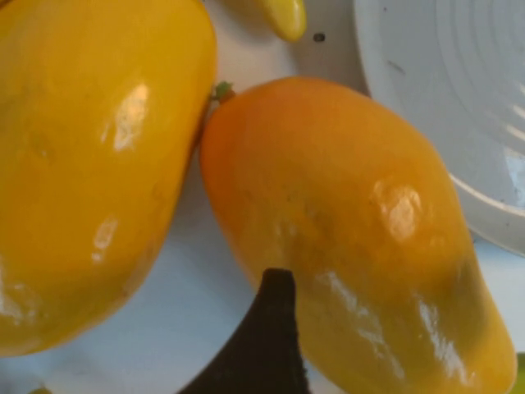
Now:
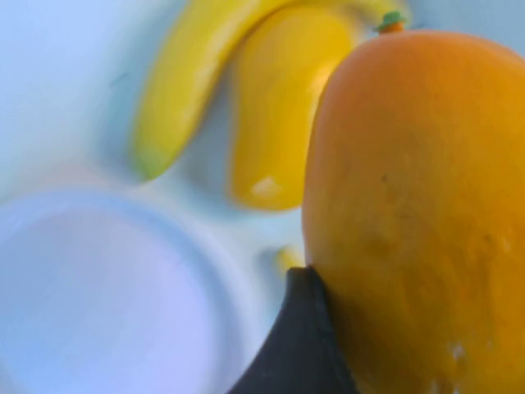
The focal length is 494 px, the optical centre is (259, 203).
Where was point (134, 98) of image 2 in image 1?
out of view
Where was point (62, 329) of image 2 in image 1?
out of view
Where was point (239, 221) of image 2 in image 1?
out of view
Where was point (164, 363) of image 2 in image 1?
out of view
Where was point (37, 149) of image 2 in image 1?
out of view
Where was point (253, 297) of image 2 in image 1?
out of view
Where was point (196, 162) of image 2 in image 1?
out of view
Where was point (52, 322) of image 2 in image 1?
out of view
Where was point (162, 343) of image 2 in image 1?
out of view
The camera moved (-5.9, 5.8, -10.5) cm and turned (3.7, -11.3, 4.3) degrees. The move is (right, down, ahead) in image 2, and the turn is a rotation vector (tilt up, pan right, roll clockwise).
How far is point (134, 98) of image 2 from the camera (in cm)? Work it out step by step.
Match in image 1: out of view, so can't triangulate
Depth ~ 30.4 cm
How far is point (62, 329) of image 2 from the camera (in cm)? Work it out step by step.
Match in image 1: out of view, so can't triangulate
Depth ~ 31.2 cm
